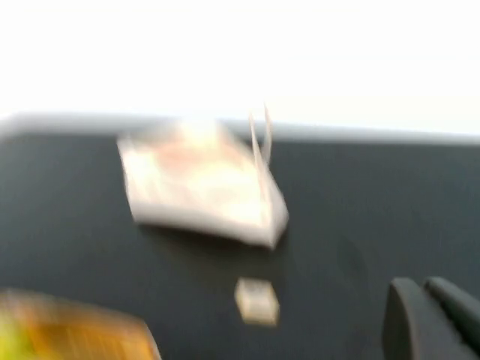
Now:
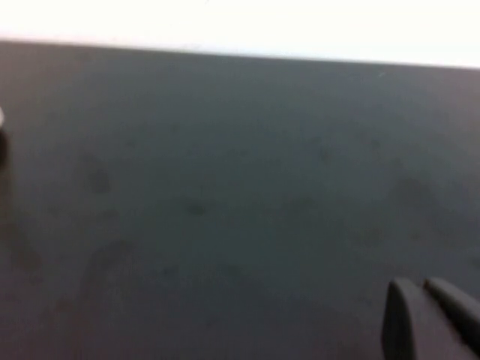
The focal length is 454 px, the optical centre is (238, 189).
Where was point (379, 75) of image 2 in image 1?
out of view
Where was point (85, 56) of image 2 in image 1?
[331, 146]
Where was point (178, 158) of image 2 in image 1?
[416, 256]
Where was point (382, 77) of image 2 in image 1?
out of view
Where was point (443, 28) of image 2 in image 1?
out of view
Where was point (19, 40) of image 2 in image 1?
[280, 131]
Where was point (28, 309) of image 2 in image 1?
out of view
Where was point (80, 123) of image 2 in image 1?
[333, 216]
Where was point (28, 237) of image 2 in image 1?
[307, 319]
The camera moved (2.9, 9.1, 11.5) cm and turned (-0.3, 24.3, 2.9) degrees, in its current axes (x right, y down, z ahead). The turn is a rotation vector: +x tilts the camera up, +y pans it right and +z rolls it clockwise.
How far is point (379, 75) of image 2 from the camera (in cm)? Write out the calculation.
In image 1: out of view, so can't triangulate
Depth ≈ 59.8 cm
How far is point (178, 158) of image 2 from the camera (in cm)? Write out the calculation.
In image 1: (416, 256)
Lens distortion: small
With the camera's turn undone = (416, 256) rotated by (0.3, -24.3, -2.9) degrees = (218, 245)
Shift in y = 245 - 158 = 87 px
Pixels from centre = 245 - 189 = 56 px
Depth = (focal length * move down - pixels from centre * move ahead) / shift = (454 * 9.1 - 56 * 11.5) / 87 = (4131.4 - 644) / 87 = 3487.4 / 87 = 40.1 cm
